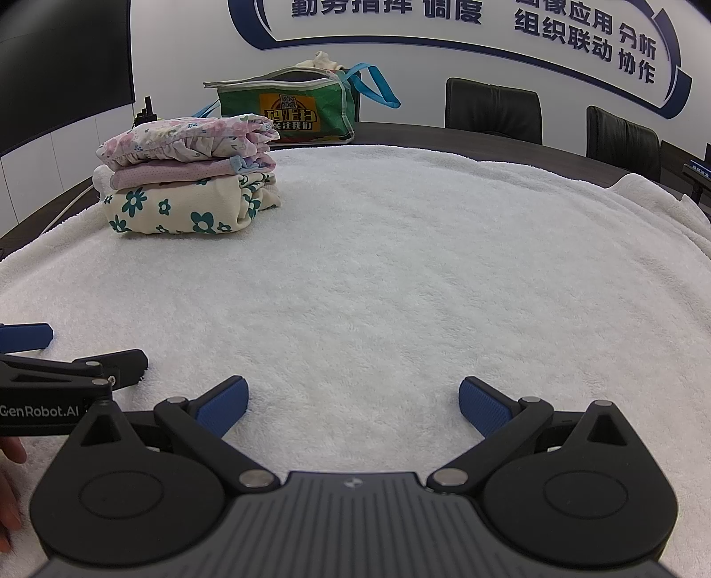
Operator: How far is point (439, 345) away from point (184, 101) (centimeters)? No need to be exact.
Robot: As the crow flies, point (439, 345) to point (184, 101) is 294 cm.
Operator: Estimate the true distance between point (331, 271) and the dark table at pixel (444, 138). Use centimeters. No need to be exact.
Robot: The estimated distance from the dark table at pixel (444, 138) to point (331, 271) is 58 cm.
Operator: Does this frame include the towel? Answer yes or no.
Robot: Yes
